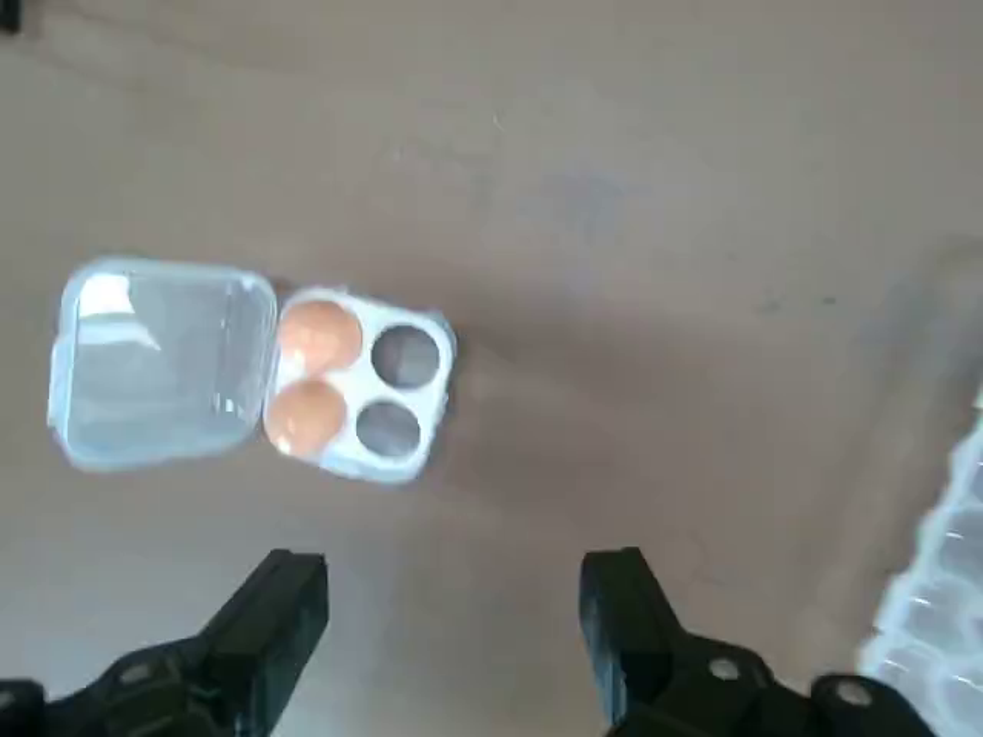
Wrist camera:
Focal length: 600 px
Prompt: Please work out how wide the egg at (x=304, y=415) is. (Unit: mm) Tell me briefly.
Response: Something like 46 mm.

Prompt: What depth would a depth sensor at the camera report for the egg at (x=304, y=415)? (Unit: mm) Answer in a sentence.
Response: I'd say 331 mm.

